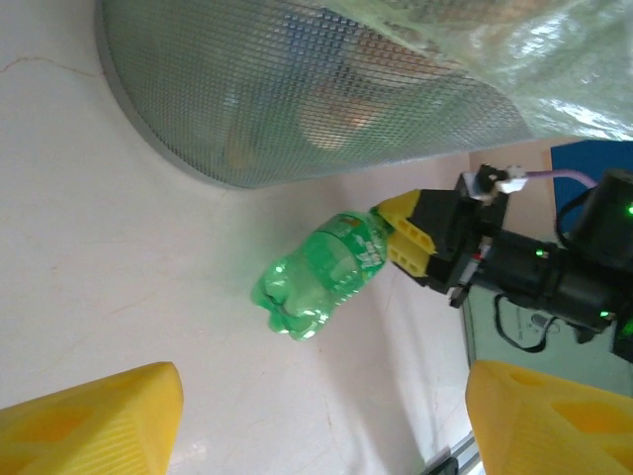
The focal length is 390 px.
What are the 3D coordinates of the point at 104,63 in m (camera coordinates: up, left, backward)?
(0.119, 0.147, -0.266)

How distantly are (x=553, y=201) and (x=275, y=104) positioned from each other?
685 millimetres

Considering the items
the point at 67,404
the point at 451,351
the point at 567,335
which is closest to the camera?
the point at 67,404

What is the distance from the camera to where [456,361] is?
63.0cm

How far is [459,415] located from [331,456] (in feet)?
1.026

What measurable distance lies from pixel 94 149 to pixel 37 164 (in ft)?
0.117

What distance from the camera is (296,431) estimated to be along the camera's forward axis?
0.367 meters

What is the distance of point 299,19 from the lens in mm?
157

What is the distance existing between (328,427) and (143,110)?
34.0cm

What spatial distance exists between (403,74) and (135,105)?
19.4 cm

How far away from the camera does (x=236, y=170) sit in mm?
282

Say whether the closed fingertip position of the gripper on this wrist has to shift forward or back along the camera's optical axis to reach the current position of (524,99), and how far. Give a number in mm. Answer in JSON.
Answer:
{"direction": "forward", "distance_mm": 51}

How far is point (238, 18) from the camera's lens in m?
0.174

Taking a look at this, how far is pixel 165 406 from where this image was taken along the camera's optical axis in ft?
0.284

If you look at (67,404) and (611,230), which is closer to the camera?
(67,404)

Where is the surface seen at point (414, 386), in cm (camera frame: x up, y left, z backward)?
(-20.4, -13.4, -52.9)

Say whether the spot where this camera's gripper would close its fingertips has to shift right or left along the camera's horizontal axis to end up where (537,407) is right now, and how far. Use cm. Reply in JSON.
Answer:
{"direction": "right", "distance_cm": 3.7}

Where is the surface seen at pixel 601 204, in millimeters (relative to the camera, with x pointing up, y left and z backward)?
(23, -204, -276)

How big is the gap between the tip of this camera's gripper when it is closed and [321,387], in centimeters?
32.8

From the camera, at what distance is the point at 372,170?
0.501 metres

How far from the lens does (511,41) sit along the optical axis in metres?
0.114

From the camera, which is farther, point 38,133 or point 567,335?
point 567,335

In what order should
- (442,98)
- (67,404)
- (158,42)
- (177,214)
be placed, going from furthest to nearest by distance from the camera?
(177,214) → (158,42) → (442,98) → (67,404)

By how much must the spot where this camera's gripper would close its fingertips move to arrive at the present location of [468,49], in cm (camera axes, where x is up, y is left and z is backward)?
(9.4, -4.6, -2.9)

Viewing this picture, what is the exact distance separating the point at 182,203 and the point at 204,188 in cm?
2.4

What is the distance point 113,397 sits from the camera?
7.3 centimetres

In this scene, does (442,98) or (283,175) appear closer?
(442,98)
